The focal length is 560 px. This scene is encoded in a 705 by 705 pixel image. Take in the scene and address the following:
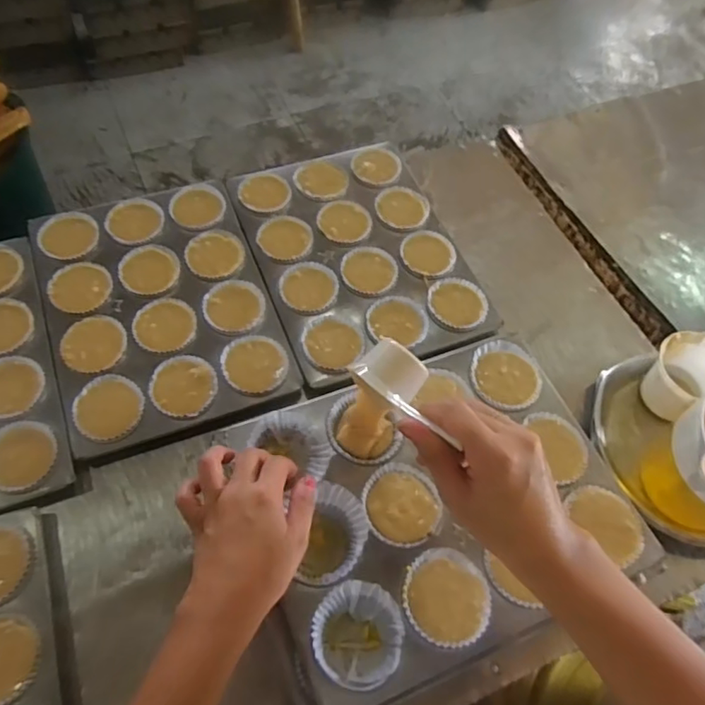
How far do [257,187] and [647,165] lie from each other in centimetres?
59.2

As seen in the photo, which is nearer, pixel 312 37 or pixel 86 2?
pixel 86 2

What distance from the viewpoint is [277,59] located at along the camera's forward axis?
228.4 centimetres

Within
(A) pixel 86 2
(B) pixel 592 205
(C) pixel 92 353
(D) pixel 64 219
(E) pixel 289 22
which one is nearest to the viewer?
(C) pixel 92 353

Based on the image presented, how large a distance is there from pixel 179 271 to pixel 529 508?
1.544ft

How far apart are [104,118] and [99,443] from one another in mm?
1887

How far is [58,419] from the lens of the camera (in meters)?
0.54

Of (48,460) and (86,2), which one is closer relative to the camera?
(48,460)

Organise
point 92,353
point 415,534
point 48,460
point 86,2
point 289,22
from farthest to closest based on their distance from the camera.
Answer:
point 289,22 > point 86,2 > point 92,353 > point 48,460 > point 415,534

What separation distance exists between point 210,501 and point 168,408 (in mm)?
176

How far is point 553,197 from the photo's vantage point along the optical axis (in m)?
0.81

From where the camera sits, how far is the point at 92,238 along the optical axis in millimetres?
651

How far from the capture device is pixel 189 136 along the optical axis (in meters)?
2.03

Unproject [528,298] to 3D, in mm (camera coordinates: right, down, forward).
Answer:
(212, -65, 702)

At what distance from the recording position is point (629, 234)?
791mm

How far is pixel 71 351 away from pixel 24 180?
0.91 m

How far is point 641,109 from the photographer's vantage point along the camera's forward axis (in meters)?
0.92

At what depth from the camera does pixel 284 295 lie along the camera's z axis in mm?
646

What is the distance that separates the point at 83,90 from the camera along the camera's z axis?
2.02 m

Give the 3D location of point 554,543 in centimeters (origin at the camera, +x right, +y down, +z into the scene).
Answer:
(12.0, 11.5, 34.4)

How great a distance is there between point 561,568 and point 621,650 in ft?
0.17

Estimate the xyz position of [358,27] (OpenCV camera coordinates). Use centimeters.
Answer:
(1.6, -142.7, 251.0)

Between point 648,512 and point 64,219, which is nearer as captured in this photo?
point 648,512
